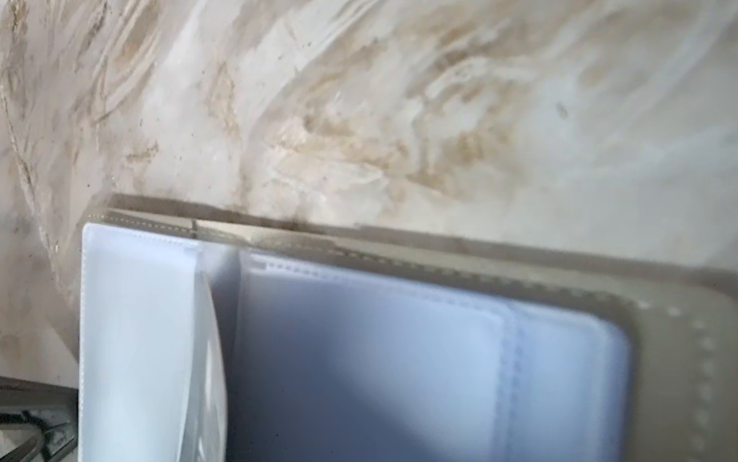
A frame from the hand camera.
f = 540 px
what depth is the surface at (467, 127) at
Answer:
0.098 m.
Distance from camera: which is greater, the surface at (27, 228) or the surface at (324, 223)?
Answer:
The surface at (27, 228).
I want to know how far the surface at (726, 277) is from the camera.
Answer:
0.080 m.
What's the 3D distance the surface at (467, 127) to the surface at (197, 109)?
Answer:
0.075 m.
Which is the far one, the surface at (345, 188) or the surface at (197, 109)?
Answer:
The surface at (197, 109).
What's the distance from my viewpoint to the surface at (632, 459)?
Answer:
0.080 m.
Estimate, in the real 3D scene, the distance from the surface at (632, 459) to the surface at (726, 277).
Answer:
0.024 m.
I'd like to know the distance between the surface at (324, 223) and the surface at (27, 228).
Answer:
0.168 m.
